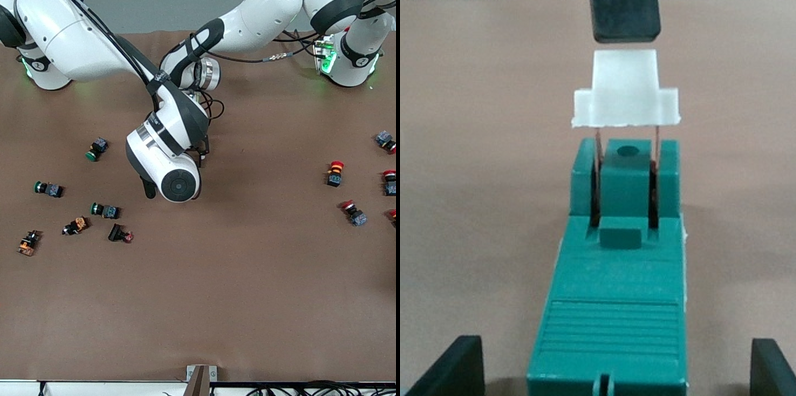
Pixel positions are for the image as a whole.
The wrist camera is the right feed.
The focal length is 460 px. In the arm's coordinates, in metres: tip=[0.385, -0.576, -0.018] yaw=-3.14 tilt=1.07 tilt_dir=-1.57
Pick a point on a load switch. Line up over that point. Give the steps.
Load switch: at (619, 294)
Going straight down, the gripper lands at: (616, 365)
Error right in the image ≈ 0.002 m
Error up in the image ≈ -0.002 m
Image right, in the arm's axes = (cos(yaw), sin(yaw)) = (cos(-3.14), sin(-3.14)) = (-1.000, -0.002)
Image up, in the arm's axes = (-sin(yaw), cos(yaw)) = (0.002, -1.000)
Move = error right × image right + error up × image up = 0.002 × (-1.000, -0.002) + (-0.002) × (0.002, -1.000) = (-0.002, 0.002) m
New position = tip + move = (0.385, -0.576) + (-0.002, 0.002) = (0.383, -0.574) m
Distance to move = √((-0.002)² + 0.002²) = 0.003 m
Lined up to begin with (within 0.02 m)? 0.003 < 0.02, so yes
